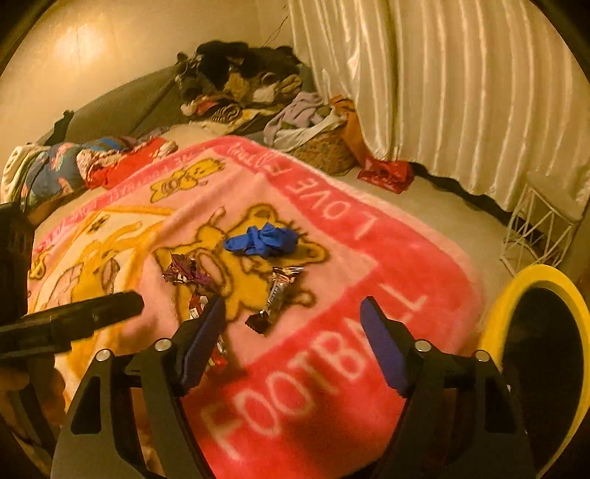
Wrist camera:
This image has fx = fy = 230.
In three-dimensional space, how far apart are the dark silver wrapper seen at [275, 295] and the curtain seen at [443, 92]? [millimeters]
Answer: approx 1291 mm
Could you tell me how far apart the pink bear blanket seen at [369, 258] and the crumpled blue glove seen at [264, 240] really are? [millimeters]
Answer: It's about 123 mm.
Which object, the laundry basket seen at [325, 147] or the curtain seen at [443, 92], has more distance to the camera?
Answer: Probably the laundry basket.
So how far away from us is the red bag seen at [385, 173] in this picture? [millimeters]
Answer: Depth: 1291 mm.
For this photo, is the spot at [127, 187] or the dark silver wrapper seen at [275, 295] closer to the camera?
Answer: The dark silver wrapper seen at [275, 295] is closer.
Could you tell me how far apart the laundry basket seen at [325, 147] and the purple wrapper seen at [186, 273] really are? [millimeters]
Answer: Around 1261 mm.
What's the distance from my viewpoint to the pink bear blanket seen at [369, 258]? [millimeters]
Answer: Depth: 254 mm.
